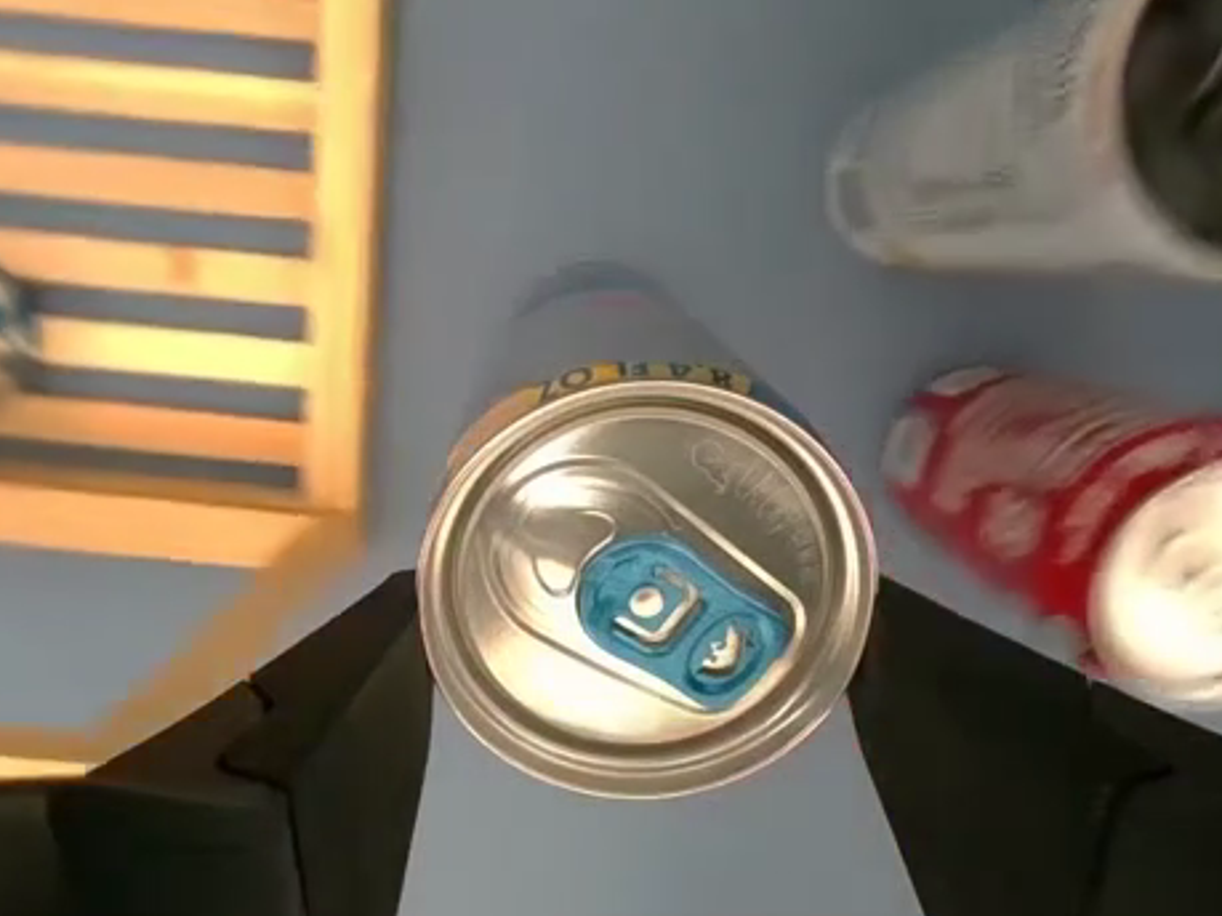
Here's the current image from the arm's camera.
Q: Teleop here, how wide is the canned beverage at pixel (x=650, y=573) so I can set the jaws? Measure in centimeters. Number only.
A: 5.4
